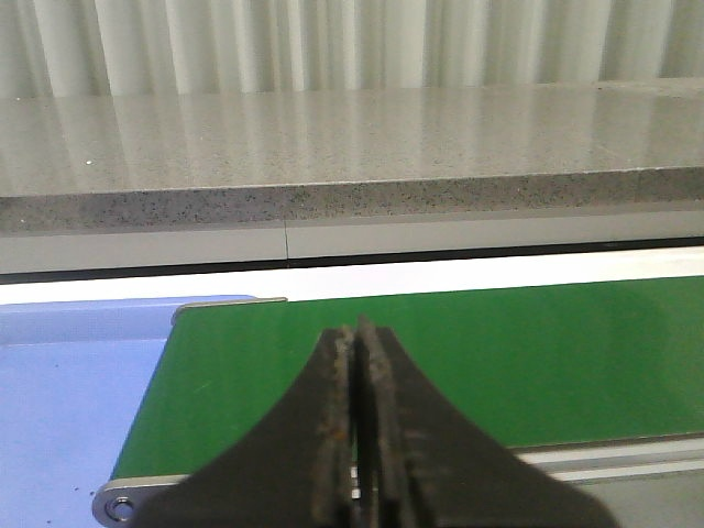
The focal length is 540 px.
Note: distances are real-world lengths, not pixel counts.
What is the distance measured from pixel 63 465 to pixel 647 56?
112.6 cm

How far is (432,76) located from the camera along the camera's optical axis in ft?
3.473

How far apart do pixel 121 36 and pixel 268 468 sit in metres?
1.129

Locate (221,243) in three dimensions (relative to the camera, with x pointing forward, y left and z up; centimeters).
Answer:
(57.8, 14.1, -0.4)

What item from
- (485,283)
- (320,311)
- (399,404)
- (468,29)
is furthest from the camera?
(468,29)

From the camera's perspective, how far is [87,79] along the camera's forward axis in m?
1.074

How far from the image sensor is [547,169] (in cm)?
56.7

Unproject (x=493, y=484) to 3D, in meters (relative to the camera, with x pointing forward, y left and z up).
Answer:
(0.063, -0.016, -0.029)

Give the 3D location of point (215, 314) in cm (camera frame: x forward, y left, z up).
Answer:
(37.6, 9.6, -5.2)

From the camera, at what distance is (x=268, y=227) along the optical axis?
57.2 cm

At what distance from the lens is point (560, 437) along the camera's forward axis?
0.261 meters

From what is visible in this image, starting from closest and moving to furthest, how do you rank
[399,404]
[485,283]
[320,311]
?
[399,404] < [320,311] < [485,283]

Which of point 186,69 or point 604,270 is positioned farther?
point 186,69

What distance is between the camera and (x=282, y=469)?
6.6 cm

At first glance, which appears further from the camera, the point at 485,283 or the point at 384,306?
the point at 485,283

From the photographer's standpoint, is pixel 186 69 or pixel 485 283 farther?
pixel 186 69

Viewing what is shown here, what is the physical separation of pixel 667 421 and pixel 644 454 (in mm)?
24

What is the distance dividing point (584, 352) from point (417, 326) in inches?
3.97

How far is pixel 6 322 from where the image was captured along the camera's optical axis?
45.4cm

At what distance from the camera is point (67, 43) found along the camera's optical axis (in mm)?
1032

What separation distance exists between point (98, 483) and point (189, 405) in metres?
0.092

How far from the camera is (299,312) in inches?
14.74

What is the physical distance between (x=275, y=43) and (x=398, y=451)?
1065mm
